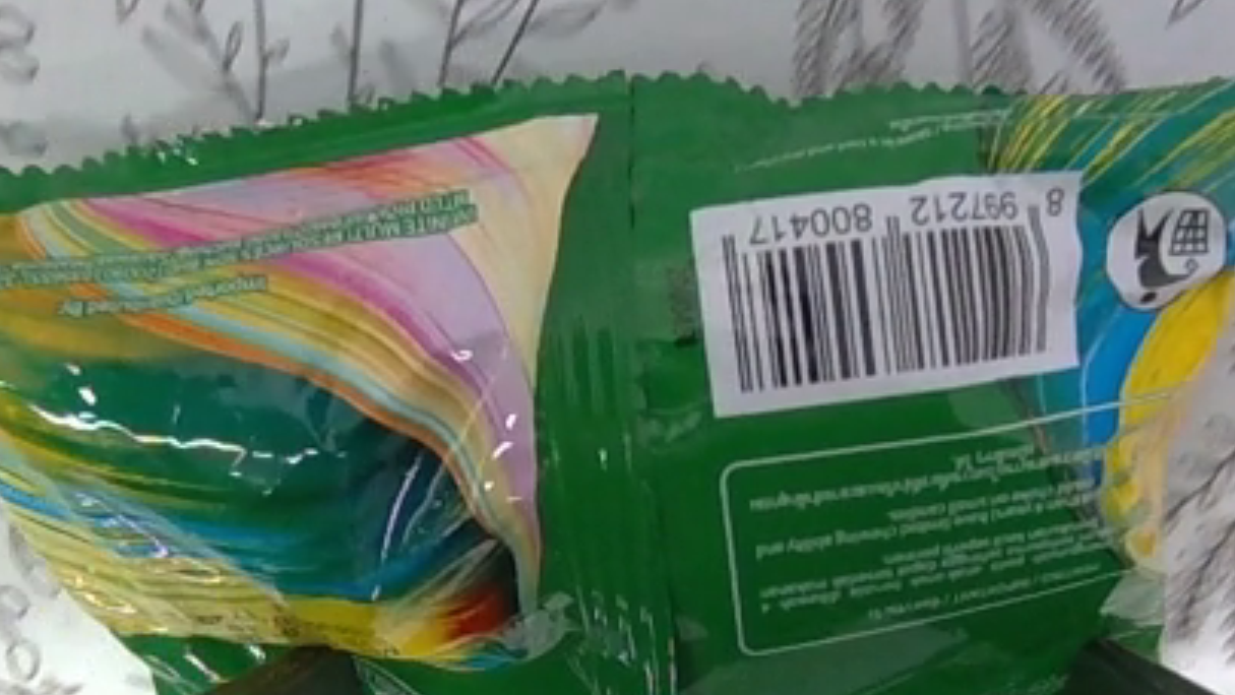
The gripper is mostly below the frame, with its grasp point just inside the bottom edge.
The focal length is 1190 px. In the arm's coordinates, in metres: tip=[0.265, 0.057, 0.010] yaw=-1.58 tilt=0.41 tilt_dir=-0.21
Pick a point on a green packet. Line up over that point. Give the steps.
Green packet: at (821, 388)
Where the gripper would land: (706, 674)
Error right in the image ≈ 0.011 m
Error up in the image ≈ 0.044 m
Image right, in the arm's axes = (cos(yaw), sin(yaw)) = (cos(-1.58), sin(-1.58)) = (-0.009, -1.000)
Image up, in the arm's axes = (-sin(yaw), cos(yaw)) = (1.000, -0.009)
Move = error right * image right + error up * image up = 0.011 * (-0.009, -1.000) + 0.044 * (1.000, -0.009) = (0.044, -0.011) m
Target = tip + move = (0.265, 0.057) + (0.044, -0.011) = (0.309, 0.046) m
Distance to move = sqrt(0.044^2 + (-0.011)^2) = 0.045 m
Lined up before the move (within 0.02 m)? 0.045 >= 0.02, so no
